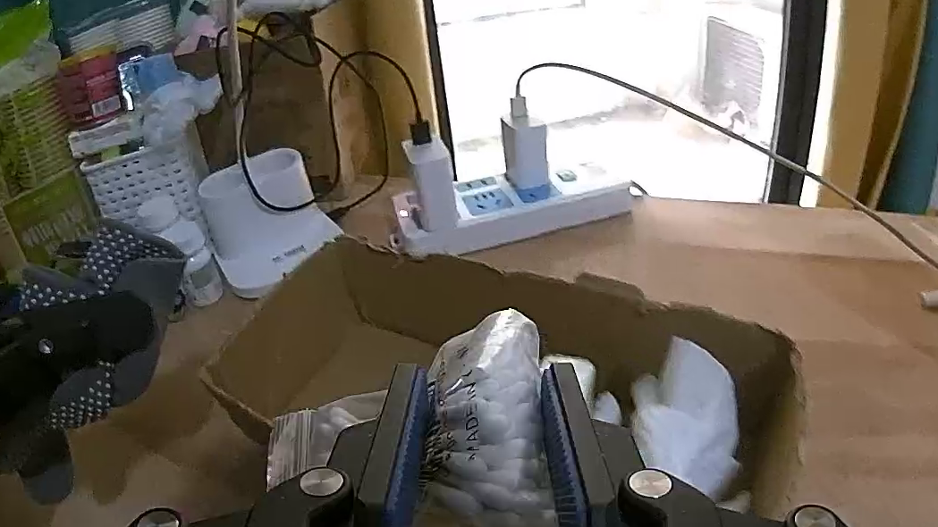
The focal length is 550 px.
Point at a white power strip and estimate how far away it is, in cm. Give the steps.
Position in the image: (497, 216)
Opposite edges: (397, 229), (629, 185)
Apparent size = √((629 - 397)² + (229 - 185)²) = 236 px
Real size ≈ 18.8 cm
Distance from the camera = focal length · real size / apparent size = 550 · 18.8 / 236 = 43.8 cm
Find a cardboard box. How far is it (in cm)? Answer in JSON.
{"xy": [358, 309], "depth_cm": 34.6}
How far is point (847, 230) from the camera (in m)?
0.385
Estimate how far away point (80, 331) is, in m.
0.136
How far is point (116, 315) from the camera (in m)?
0.149
